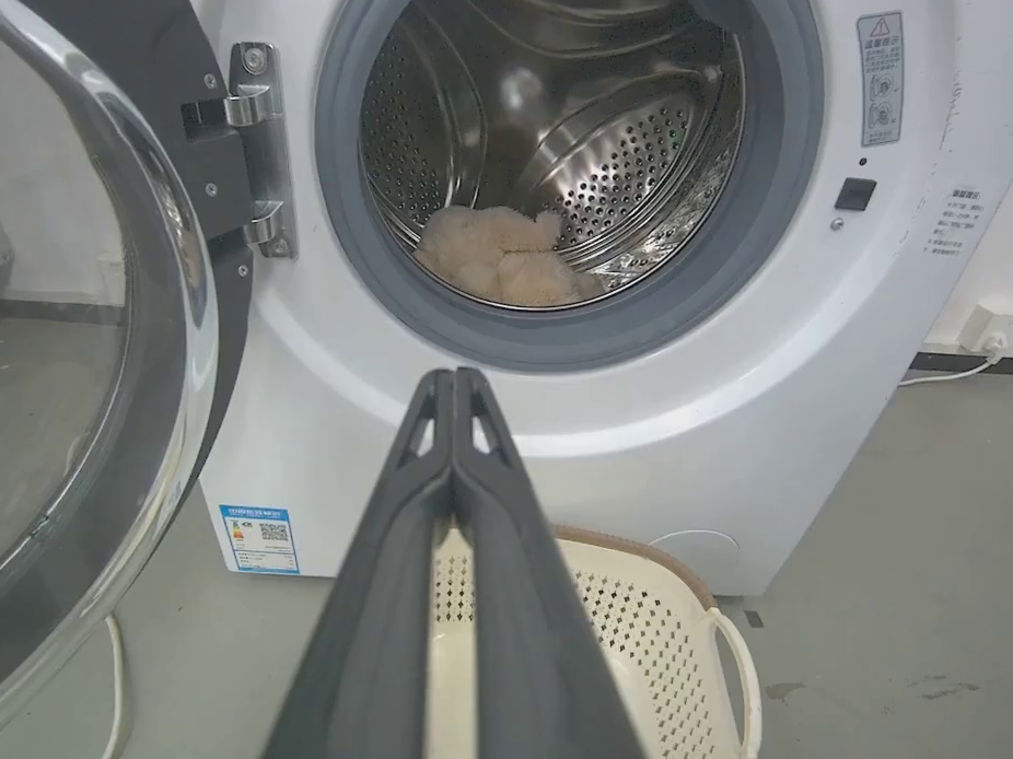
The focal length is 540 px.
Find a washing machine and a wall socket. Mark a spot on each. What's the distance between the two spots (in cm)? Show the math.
Washing machine: at (220, 128), depth ~ 31.2 cm
Wall socket: at (998, 317), depth ~ 97.1 cm
Gap in the image plane ~ 116.1 cm
Depth gap = 97.1 - 31.2 = 65.9 cm
Distance = sqrt(gap in the image plane**2 + depth gap**2) = sqrt(116.1**2 + 65.9**2) = 133.5 cm
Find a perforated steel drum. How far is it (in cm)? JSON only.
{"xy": [556, 88], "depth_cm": 66.9}
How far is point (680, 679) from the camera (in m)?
0.475
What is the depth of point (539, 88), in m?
0.669
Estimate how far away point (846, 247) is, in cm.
38.8
